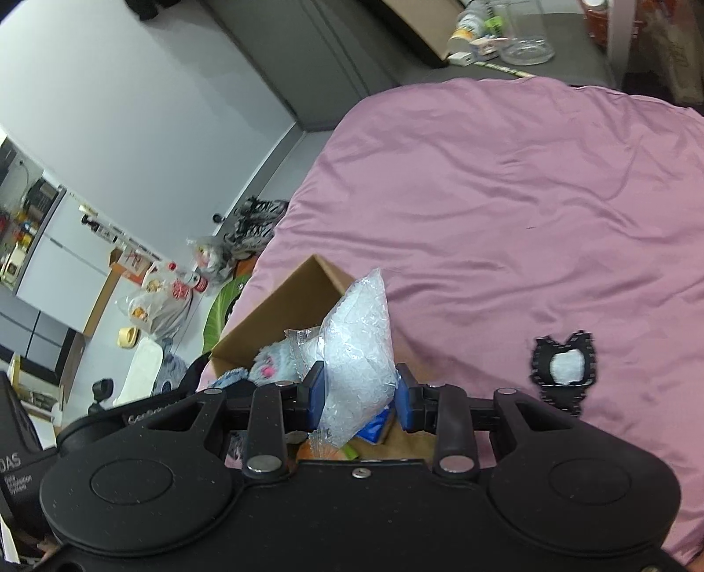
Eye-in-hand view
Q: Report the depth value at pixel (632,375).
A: 18.8 cm
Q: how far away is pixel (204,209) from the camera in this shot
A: 126.7 cm
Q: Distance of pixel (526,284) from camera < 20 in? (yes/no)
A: yes
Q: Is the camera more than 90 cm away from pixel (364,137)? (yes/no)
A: no
